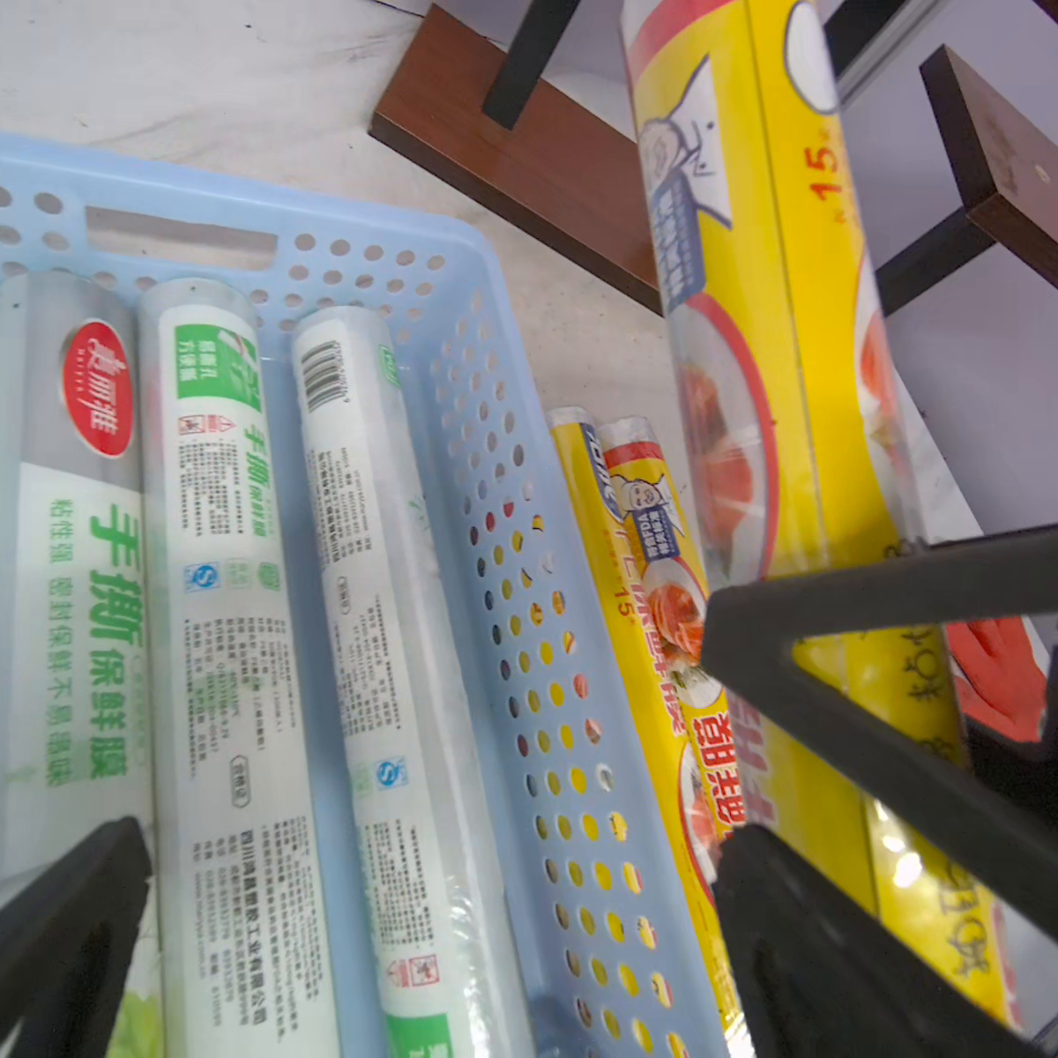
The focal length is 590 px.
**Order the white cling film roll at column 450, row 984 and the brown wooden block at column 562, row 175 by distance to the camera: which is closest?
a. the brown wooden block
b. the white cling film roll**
b.

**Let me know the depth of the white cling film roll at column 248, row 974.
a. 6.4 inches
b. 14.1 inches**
a.

